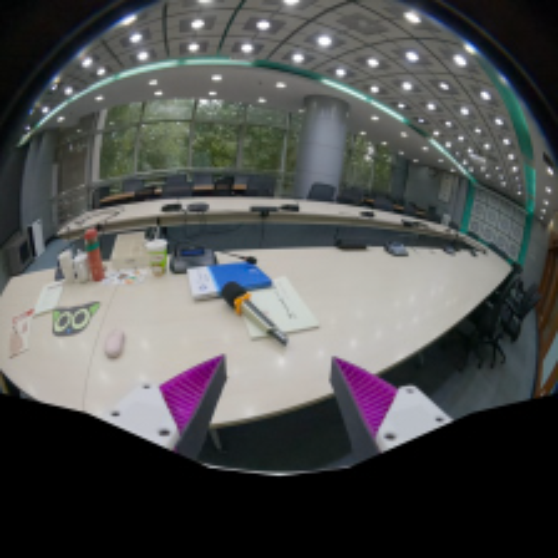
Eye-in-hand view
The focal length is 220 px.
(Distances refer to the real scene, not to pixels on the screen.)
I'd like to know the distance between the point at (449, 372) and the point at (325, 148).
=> About 4.16 m apart.
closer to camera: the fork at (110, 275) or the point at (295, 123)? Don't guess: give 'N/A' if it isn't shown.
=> N/A
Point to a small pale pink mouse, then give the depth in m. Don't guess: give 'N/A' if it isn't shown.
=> (113, 342), 0.42 m
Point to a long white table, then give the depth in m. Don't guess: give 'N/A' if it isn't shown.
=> (374, 300), 0.83 m
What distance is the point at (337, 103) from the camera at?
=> 3.21 m.
